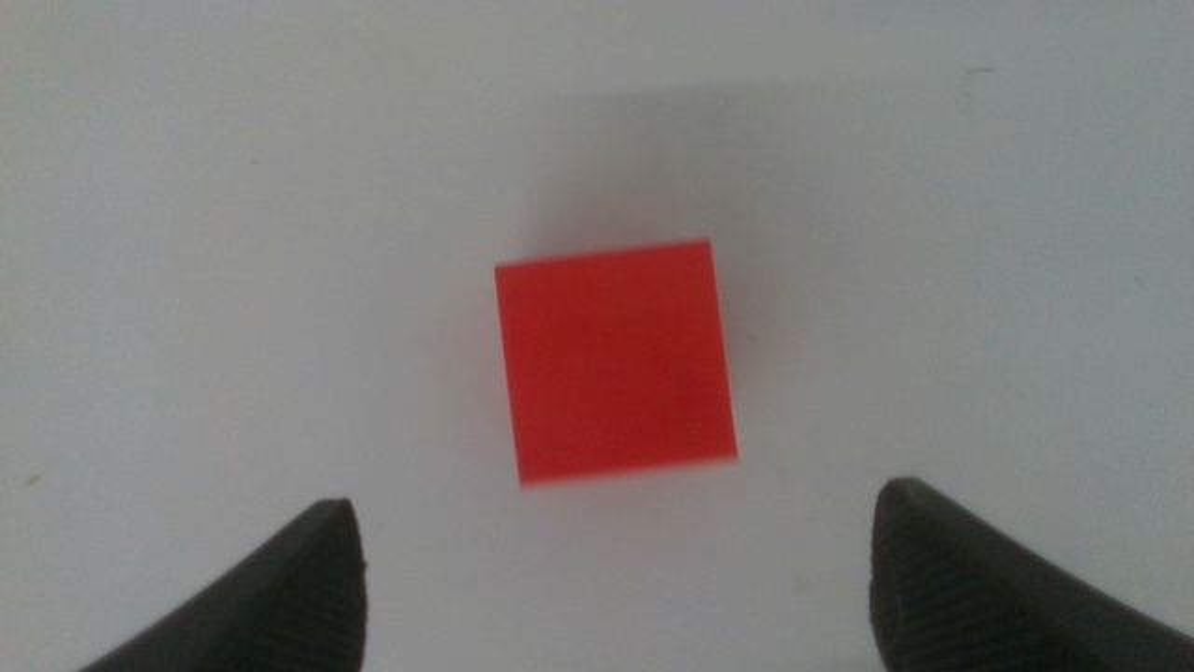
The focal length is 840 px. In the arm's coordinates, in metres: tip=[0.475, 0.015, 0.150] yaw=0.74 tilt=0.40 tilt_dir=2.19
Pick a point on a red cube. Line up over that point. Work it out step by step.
Red cube: at (610, 323)
Going straight down, the gripper lands at: (602, 486)
Error right in the image: about 0.003 m
Error up in the image: about 0.037 m
Image right, in the arm's axes = (cos(yaw), sin(yaw)) = (cos(0.74), sin(0.74)) = (0.738, 0.674)
Image up, in the arm's axes = (-sin(yaw), cos(yaw)) = (-0.674, 0.738)
Move = error right * image right + error up * image up = 0.003 * (0.738, 0.674) + 0.037 * (-0.674, 0.738) = (-0.023, 0.029) m
Goal = tip + move = (0.475, 0.015) + (-0.023, 0.029) = (0.452, 0.044) m
Distance to move = sqrt((-0.023)^2 + 0.029^2) = 0.037 m
Lined up to begin with (within 0.02 m)? 0.037 >= 0.02, so no
